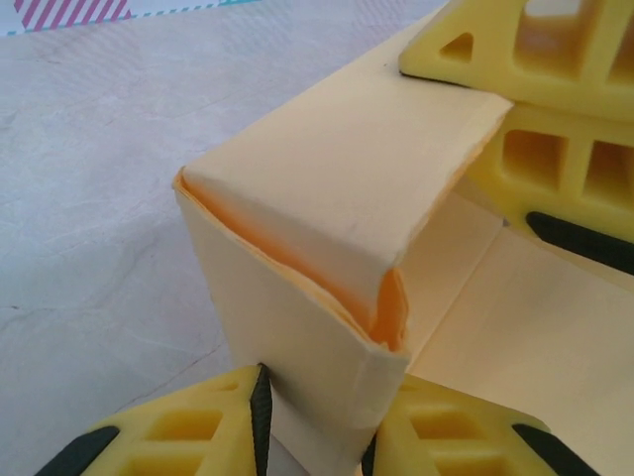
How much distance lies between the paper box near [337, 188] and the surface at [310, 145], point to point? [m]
Around 0.011 metres.
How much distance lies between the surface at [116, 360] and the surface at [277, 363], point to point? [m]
Around 0.091 metres.
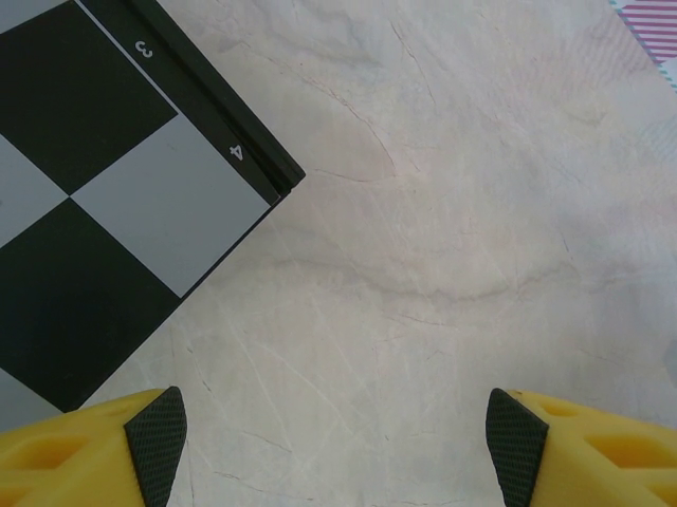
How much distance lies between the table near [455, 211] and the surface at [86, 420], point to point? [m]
Around 0.212 metres.
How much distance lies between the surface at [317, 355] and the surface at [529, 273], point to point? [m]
Around 0.165 metres.
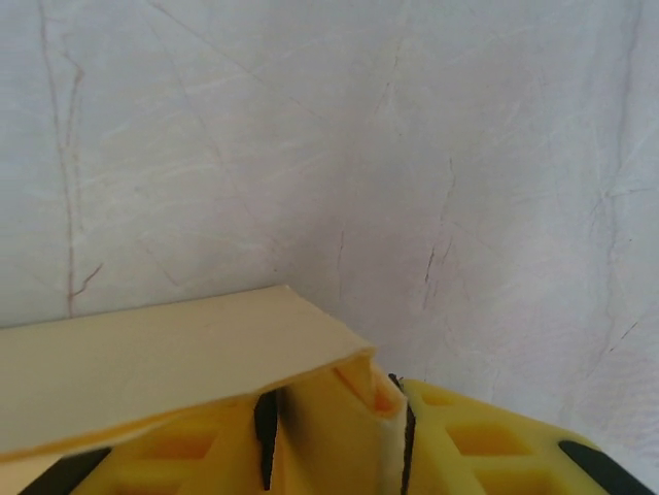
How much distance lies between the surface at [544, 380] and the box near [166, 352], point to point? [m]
Around 0.136 metres.
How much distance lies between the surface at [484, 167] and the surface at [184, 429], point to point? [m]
Around 0.090 metres.
